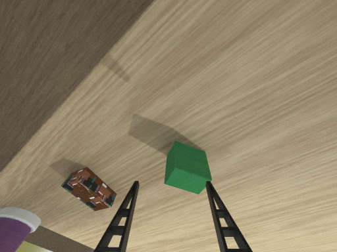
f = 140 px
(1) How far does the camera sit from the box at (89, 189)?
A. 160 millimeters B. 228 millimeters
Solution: B. 228 millimeters
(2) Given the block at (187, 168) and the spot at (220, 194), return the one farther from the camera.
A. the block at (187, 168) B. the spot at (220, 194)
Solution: B. the spot at (220, 194)
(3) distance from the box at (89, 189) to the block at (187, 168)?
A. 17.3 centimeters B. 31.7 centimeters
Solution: A. 17.3 centimeters
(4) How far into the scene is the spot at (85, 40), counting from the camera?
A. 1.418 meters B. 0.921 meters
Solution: B. 0.921 meters
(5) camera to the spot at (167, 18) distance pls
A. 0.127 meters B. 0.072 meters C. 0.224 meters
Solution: A. 0.127 meters
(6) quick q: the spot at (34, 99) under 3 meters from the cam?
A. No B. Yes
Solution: B. Yes
